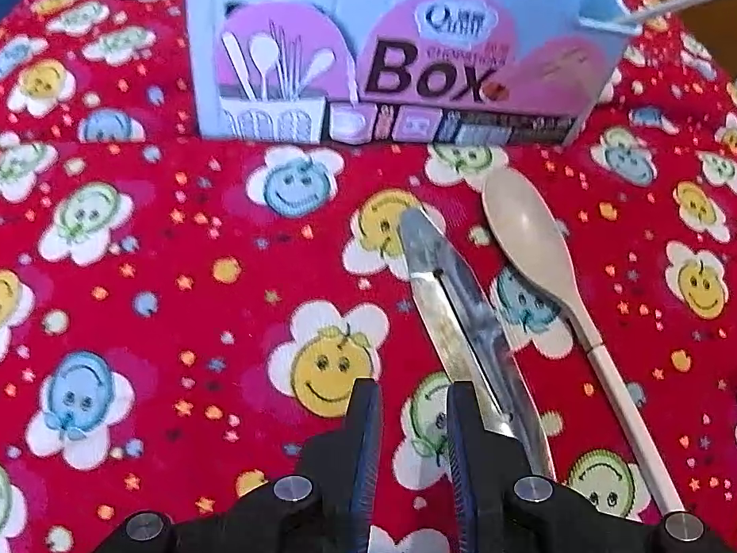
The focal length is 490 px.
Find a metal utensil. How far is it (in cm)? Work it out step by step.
Pixel: (462, 324)
Edge pixels: (442, 362), (504, 334)
Apparent size = √((504 − 442)² + (362 − 334)²) = 68 px
Real size ≈ 2.2 cm
Depth = focal length × real size / apparent size = 490 × 2.2 / 68 = 15.9 cm
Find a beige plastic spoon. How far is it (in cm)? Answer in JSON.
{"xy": [519, 220], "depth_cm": 18.3}
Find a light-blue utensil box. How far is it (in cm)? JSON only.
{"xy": [360, 1], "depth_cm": 14.9}
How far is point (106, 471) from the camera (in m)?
0.115
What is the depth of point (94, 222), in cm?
15.7
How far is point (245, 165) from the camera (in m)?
0.184
